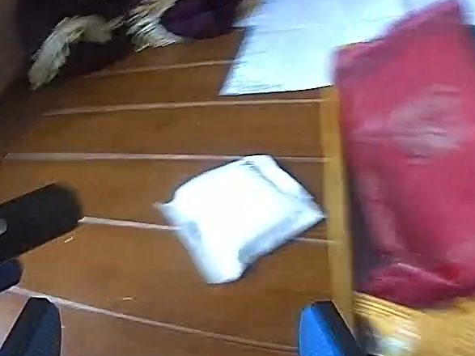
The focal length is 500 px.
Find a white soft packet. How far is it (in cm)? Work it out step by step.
Pixel: (244, 208)
Edge pixels: (186, 248), (289, 175)
Size in the image = √((289 − 186)² + (248 − 175)²) = 126 px
True size ≈ 7.4 cm
Distance from the camera = focal length × true size ÷ size in the image = 500 × 7.4 ÷ 126 = 29.4 cm
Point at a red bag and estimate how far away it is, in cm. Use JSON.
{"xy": [455, 193], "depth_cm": 16.4}
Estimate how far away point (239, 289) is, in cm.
25.2
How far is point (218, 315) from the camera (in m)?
0.244
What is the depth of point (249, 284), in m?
0.251
